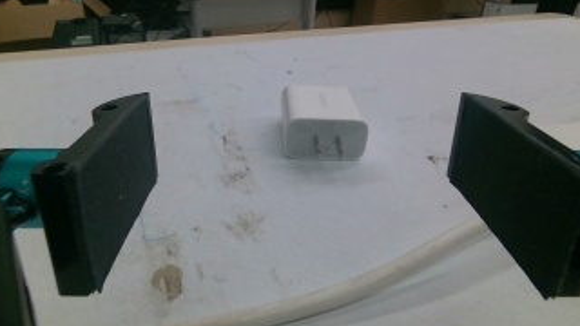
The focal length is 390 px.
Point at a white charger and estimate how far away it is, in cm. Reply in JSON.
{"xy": [323, 120], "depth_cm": 21.9}
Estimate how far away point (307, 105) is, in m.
0.232
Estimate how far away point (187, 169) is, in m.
0.219
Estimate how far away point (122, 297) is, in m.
0.146
